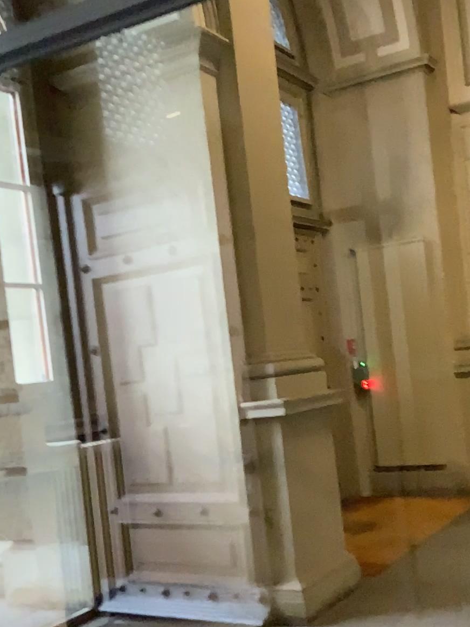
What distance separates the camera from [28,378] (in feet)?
11.1

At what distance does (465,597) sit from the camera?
4.83 meters

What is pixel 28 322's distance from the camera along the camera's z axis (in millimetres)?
3494

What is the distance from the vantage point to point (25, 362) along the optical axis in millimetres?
3404

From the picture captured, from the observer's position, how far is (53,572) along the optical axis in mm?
3343

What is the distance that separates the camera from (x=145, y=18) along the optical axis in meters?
1.82

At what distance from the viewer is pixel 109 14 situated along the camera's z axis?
187cm

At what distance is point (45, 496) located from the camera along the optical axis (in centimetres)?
332

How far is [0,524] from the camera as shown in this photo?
3121mm
